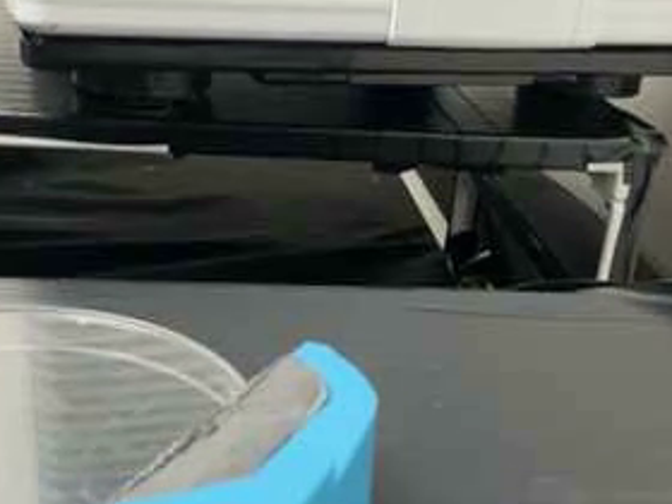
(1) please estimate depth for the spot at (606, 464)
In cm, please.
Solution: 20.5cm
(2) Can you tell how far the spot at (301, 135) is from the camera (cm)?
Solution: 42.8cm
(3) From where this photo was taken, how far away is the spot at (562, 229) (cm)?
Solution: 55.3cm
